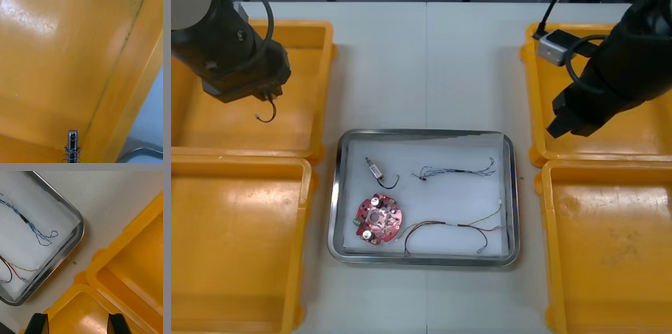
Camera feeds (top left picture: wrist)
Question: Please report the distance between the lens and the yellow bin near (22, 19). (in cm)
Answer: 21.1

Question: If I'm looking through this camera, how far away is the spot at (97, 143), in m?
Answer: 0.206

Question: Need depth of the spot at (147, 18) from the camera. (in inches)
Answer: 7.9

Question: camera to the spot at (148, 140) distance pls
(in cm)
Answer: 26.0

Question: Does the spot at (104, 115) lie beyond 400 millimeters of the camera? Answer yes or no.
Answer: No.

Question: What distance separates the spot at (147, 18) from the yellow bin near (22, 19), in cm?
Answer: 13.8

